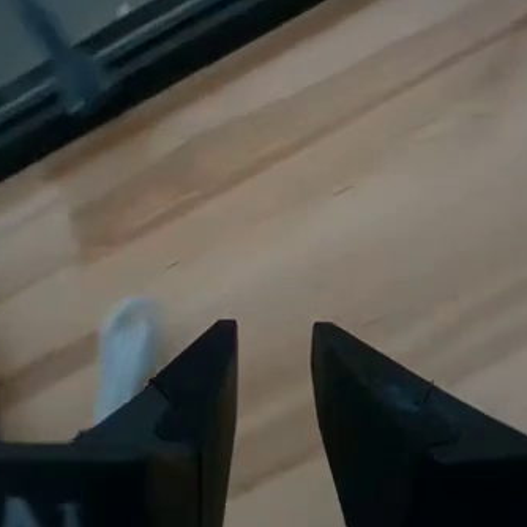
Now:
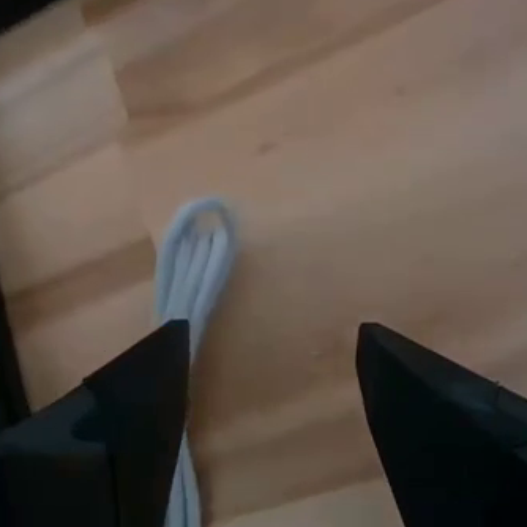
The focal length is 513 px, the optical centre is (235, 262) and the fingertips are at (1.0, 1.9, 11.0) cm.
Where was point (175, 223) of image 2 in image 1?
[114, 315]
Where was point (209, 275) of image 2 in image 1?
[135, 355]
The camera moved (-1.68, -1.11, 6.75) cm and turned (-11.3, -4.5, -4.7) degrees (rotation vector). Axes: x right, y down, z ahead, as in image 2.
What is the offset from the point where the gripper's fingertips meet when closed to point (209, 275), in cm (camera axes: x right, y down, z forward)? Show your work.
Match in image 1: (135, 355)
Lens distortion: small
Corrected for the turn = (135, 355) rotated by (11.3, 4.5, 4.7) degrees = (175, 246)
Parallax in x = 175 - 209 = -34 px
Pixels from centre = 175 - 235 = -60 px
Depth = (focal length · move right - pixels from centre · move ahead) / parallax = (513 · (-1.68) - (-60) · 6.75) / (-34) = (-861.84 - (-405)) / (-34) = -456.84 / (-34) = 13.4 cm
Right of the camera = (x - centre x) · depth / focal length = (209 - 235) · 13.4 / 513 = -0.7 cm
Down from the camera = (y - centre y) · depth / focal length = (275 - 262) · 13.4 / 513 = 0.3 cm
Offset = (right, down, depth) - fingertips = (-0.7, 0.3, 13.4) - (1.0, 1.9, 11.0) = (-1.7, -1.6, 2.4) cm
Would closing now pinch that exact spot? no
